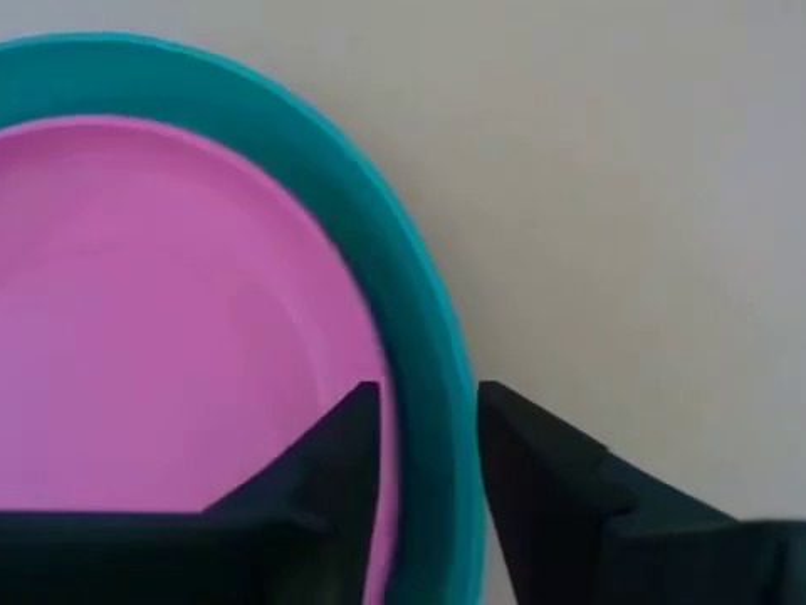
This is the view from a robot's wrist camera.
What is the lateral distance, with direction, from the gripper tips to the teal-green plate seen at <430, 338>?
0.3 centimeters to the right.
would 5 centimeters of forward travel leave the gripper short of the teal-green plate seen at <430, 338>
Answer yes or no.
No.
